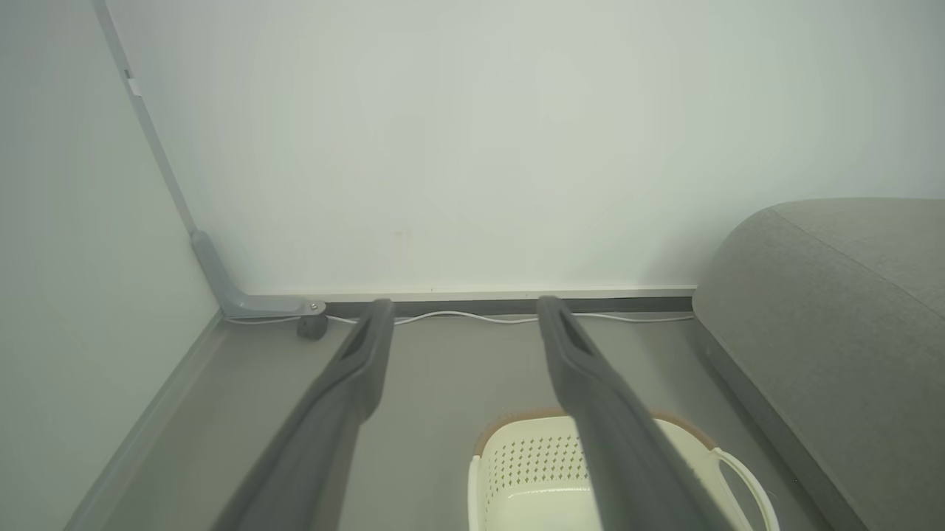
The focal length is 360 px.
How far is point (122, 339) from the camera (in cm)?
47.9
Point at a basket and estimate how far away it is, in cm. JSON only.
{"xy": [529, 481], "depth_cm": 48.2}
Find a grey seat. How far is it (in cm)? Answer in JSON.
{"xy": [818, 303], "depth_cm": 43.1}
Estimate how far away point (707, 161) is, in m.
0.640
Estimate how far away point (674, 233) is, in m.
0.730
